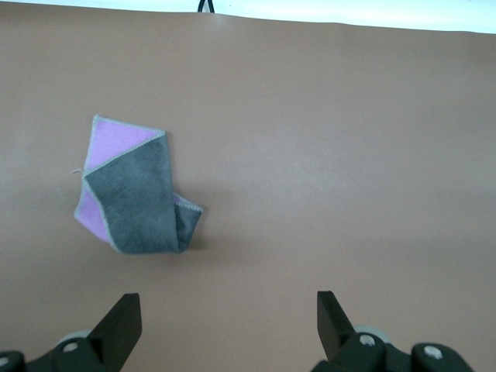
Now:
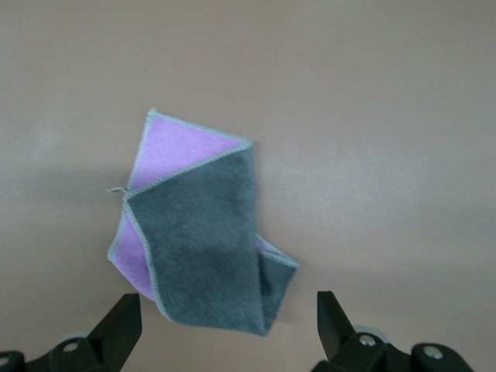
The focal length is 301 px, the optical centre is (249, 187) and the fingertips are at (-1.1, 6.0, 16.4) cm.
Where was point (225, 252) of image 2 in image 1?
[152, 204]
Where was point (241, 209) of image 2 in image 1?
[161, 176]
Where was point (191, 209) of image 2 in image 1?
[128, 179]
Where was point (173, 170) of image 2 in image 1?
[114, 155]
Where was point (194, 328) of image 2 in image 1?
[136, 256]
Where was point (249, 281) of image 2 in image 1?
[167, 220]
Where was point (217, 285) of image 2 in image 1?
[146, 225]
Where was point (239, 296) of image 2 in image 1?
[161, 229]
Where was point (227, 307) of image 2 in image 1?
[153, 237]
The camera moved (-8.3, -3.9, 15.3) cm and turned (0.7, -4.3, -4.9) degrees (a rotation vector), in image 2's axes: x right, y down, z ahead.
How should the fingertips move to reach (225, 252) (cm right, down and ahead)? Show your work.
Same point in image 1: (152, 204)
Lens distortion: small
Without the rotation = (152, 204) rotated by (-0.7, 4.3, 4.9) degrees = (175, 200)
Shift in y = 200 − 252 = -52 px
Pixels from centre = 200 − 187 = 13 px
Depth = (focal length × move down − pixels from centre × move ahead) / shift = (301 × (-3.9) − 13 × 15.3) / (-52) = (-1173.9 − 198.9) / (-52) = -1372.8 / (-52) = 26.4 cm
Right of the camera = (x − centre x) × depth / focal length = (225 − 249) × 26.4 / 301 = -2.1 cm
Down from the camera = (y − centre y) × depth / focal length = (252 − 187) × 26.4 / 301 = 5.7 cm
From the fingertips = (right, down, depth) − fingertips = (-2.1, 5.7, 26.4) − (-1.1, 6.0, 16.4) = (-1.0, -0.3, 10.0) cm
Would closing now pinch that exact spot? no
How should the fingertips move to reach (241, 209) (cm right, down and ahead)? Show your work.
Same point in image 1: (161, 176)
Lens distortion: small
Without the rotation = (161, 176) rotated by (-0.7, 4.3, 4.9) degrees = (186, 173)
Shift in x = 186 − 241 = -55 px
Pixels from centre = 186 − 249 = -63 px
Depth = (focal length × move right − pixels from centre × move ahead) / shift = (301 × (-8.3) − (-63) × 15.3) / (-55) = (-2498.3 − (-963.9)) / (-55) = -1534.4 / (-55) = 27.9 cm
Right of the camera = (x − centre x) × depth / focal length = (241 − 249) × 27.9 / 301 = -0.7 cm
Down from the camera = (y − centre y) × depth / focal length = (209 − 187) × 27.9 / 301 = 2.0 cm
From the fingertips = (right, down, depth) − fingertips = (-0.7, 2.0, 27.9) − (-1.1, 6.0, 16.4) = (0.4, -4.0, 11.5) cm
Would closing now pinch that exact spot? no
